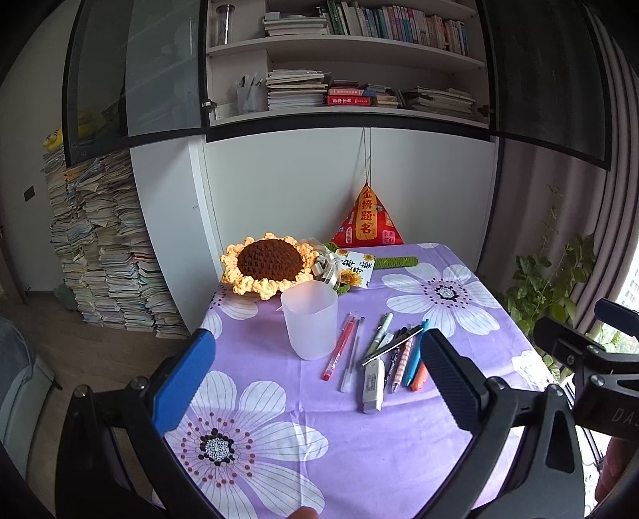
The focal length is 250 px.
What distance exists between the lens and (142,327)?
40.03 inches

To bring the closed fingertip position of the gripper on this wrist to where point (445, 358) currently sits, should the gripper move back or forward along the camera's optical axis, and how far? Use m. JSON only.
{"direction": "back", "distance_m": 0.046}

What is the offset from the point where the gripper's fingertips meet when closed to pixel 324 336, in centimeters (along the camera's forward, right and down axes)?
(19.3, 0.4, 6.9)

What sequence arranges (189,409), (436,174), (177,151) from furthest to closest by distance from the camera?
1. (436,174)
2. (177,151)
3. (189,409)

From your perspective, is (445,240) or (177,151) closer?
(177,151)

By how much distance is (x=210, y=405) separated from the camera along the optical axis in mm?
264

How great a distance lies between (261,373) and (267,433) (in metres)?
0.096

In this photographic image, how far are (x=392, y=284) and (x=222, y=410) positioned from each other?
391 millimetres

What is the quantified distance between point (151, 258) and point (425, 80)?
4.697 ft

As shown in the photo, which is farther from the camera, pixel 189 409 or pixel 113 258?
pixel 113 258

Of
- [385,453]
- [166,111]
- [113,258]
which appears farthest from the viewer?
[113,258]

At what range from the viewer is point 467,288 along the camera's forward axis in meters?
0.460

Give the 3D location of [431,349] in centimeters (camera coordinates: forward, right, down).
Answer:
(9.7, 5.0, 4.0)

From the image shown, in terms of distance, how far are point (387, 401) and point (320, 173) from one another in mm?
648

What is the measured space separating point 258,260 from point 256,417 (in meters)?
0.286

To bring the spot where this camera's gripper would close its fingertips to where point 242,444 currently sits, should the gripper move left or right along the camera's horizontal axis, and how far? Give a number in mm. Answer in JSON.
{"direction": "left", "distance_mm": 94}

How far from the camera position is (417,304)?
1.424ft

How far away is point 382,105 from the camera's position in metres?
0.690

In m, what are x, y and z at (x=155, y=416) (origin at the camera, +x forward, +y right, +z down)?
(0.054, -0.053, 0.050)

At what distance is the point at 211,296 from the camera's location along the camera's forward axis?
0.850m

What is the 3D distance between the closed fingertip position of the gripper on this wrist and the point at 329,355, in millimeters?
241

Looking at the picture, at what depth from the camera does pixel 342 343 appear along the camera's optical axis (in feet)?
1.181

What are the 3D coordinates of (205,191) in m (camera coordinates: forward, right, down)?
(0.709, -0.372, -0.224)

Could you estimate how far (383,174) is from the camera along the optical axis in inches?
29.13

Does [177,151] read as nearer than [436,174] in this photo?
Yes

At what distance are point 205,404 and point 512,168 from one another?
1154 millimetres

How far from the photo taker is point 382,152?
2.310ft
